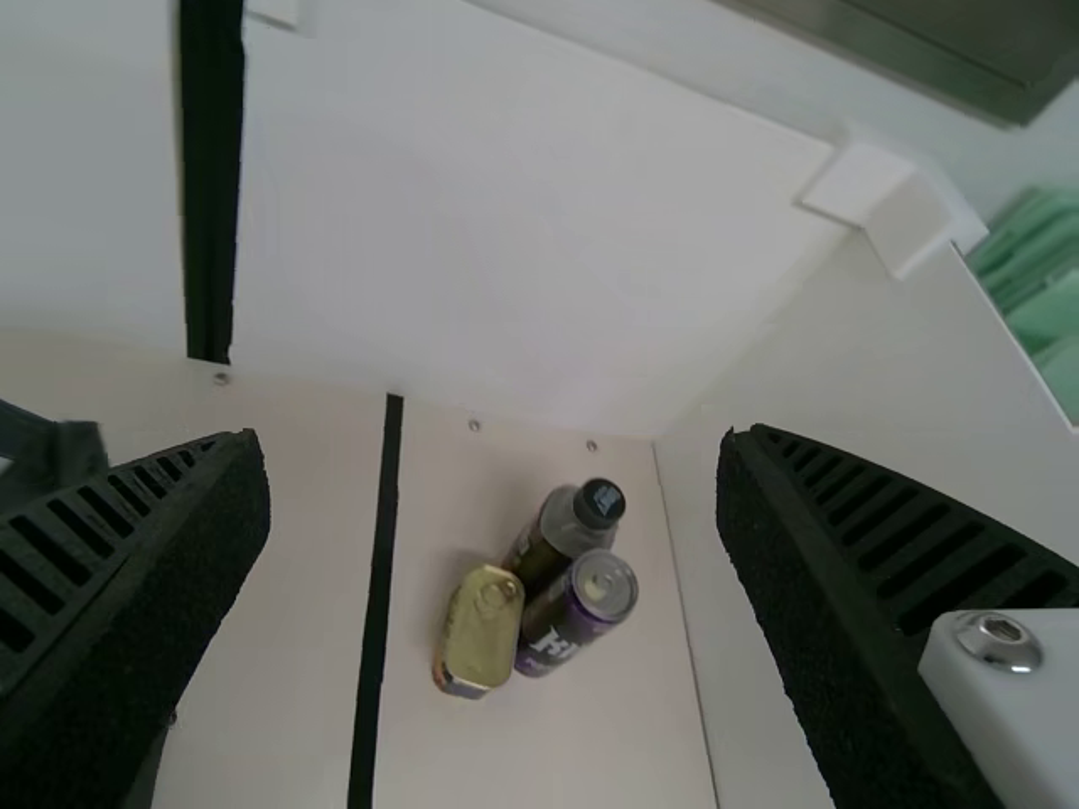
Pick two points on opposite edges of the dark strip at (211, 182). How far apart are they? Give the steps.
Physical size ≈ 4.0 cm
Endpoints: (182, 182), (238, 182)
Size in pixels = 238 - 182 = 56 px
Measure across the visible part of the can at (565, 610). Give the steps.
Physical size ≈ 5.1 cm
Endpoints: (547, 590), (594, 641)
Size in pixels = √((594 - 547)² + (641 - 590)²) = 69 px
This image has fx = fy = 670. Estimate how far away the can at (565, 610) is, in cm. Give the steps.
Depth = focal length · physical size / size in pixels = 670 · 5.1 / 69 = 49.5 cm
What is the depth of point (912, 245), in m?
0.490
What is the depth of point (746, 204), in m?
0.533
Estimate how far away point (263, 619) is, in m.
0.528
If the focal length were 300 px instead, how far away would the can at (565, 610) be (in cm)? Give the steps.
Depth = focal length · physical size / size in pixels = 300 · 5.1 / 69 = 22.2 cm
